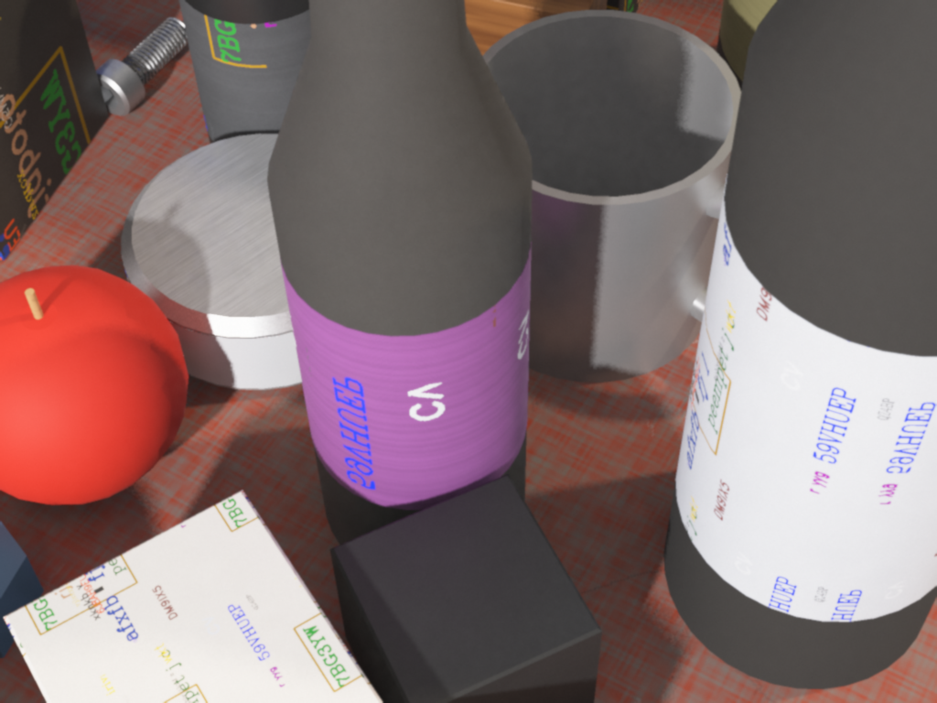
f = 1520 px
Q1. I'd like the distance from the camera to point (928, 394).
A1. 0.304 m

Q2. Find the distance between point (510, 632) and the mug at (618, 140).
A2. 0.192 m

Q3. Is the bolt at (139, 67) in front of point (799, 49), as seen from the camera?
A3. no

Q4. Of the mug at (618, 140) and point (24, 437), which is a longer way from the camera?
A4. the mug at (618, 140)

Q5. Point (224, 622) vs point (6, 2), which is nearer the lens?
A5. point (224, 622)

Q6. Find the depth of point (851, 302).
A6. 0.289 m

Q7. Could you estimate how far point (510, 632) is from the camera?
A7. 0.370 m

